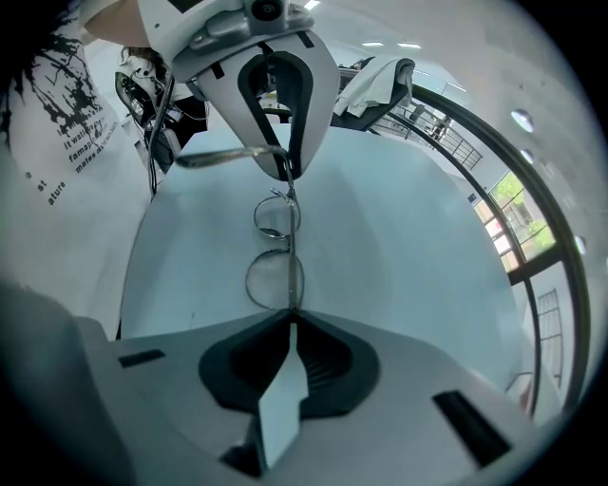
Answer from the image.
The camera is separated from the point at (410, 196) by twenty-three centimetres.
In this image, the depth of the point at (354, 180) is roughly twenty-three centimetres.
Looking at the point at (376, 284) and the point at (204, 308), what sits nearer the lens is the point at (204, 308).
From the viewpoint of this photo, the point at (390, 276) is fifteen centimetres away.
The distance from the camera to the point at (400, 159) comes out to thirty-one centimetres.
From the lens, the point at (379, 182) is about twenty-four centimetres away.
